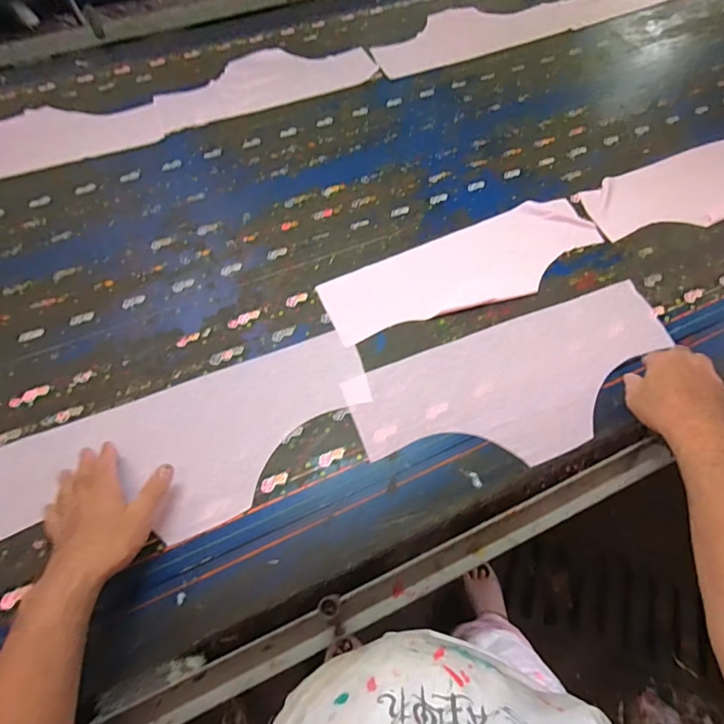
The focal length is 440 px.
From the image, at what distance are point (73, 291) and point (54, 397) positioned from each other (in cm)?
17.1

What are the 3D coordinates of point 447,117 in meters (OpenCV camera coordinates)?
(0.173, -0.486, 0.851)

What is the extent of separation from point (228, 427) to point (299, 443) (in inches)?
3.85

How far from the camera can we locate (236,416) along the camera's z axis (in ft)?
1.985

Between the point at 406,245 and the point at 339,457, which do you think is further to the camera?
the point at 406,245

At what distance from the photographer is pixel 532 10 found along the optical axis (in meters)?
1.010

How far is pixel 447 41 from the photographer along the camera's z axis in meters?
0.960

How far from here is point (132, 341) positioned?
67.2 centimetres

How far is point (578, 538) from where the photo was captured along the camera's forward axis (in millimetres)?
1362

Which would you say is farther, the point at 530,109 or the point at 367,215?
the point at 530,109

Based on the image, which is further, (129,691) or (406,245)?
(406,245)

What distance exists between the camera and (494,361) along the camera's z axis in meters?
0.614

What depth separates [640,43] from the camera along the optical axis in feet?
3.044

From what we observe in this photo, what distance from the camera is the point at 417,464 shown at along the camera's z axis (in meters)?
0.566

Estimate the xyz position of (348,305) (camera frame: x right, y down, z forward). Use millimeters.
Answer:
(-18, -87, 673)

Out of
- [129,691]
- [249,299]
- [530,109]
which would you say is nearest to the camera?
[129,691]

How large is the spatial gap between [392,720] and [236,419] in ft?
1.265

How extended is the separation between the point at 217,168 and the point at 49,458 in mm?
547

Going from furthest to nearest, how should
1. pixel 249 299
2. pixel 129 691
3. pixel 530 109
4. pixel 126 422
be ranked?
pixel 530 109 → pixel 249 299 → pixel 126 422 → pixel 129 691

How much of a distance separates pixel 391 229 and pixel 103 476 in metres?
0.538

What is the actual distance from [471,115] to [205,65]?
59.0cm

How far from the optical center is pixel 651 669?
114.7 centimetres

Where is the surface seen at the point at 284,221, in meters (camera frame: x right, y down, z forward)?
(-0.129, -0.239, 0.754)
